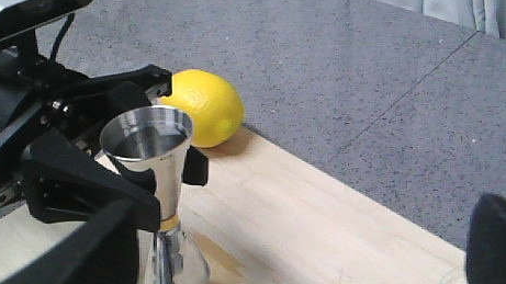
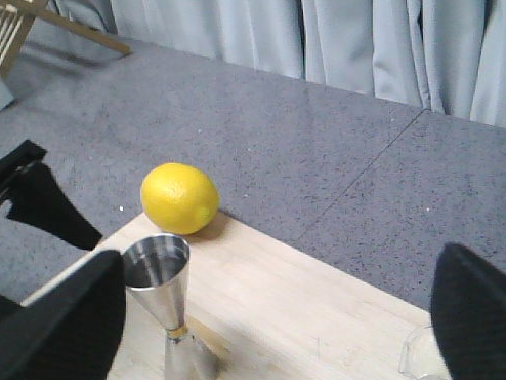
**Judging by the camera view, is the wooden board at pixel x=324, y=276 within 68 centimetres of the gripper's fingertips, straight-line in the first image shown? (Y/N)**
Y

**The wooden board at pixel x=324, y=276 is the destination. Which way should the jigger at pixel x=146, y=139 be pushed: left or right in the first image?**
Right

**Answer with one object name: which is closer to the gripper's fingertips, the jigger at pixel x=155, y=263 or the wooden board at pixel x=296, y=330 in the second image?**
The jigger

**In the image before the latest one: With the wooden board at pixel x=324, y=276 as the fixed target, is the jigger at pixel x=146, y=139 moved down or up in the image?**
Down

